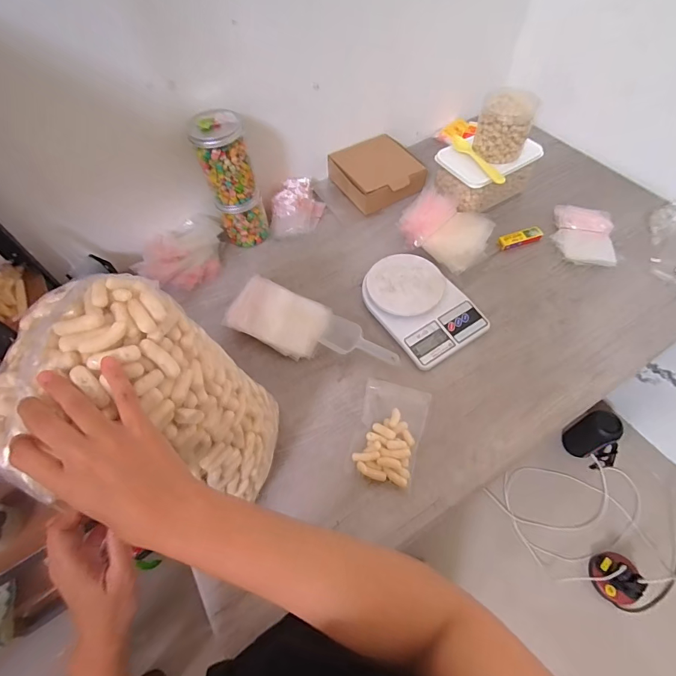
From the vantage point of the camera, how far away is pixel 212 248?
0.796m

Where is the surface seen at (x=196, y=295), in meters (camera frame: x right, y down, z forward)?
(-0.275, -0.083, 0.752)

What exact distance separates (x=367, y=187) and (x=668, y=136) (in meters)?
0.745

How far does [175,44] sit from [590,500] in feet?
5.383

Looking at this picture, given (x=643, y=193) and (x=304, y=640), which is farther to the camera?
(x=643, y=193)

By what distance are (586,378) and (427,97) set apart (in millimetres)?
763

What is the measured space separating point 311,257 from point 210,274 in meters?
0.212

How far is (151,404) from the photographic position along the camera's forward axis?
30.7 cm

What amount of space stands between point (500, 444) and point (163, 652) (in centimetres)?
117.8

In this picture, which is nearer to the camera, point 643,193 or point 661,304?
point 661,304

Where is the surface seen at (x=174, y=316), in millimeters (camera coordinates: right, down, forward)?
(-145, -19, 341)

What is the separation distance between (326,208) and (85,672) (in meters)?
0.814

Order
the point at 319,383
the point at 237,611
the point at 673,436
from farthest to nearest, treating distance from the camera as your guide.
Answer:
the point at 673,436, the point at 319,383, the point at 237,611

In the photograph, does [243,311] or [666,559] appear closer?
[243,311]

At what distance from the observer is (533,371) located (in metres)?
0.637

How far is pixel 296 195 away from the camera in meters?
0.831

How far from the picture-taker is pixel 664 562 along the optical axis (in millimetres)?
1170

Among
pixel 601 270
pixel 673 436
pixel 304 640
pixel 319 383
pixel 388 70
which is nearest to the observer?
pixel 304 640

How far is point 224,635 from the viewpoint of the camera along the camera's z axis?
47.2 cm

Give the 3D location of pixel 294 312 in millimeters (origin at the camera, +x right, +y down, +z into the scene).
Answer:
(-76, -45, 685)

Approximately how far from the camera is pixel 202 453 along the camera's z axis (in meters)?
0.379

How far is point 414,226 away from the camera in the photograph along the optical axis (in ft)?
2.511

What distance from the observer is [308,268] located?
2.623 ft
